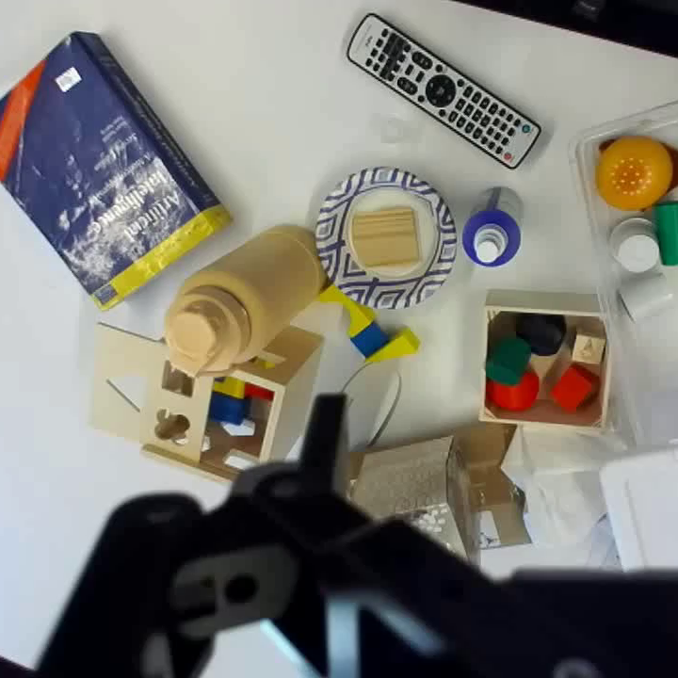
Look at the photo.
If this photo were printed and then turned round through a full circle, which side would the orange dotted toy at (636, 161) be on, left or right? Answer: right
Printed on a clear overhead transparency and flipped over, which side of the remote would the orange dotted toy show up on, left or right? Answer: left
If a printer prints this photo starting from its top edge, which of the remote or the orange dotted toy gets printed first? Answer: the remote
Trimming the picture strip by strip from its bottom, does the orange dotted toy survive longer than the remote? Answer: no
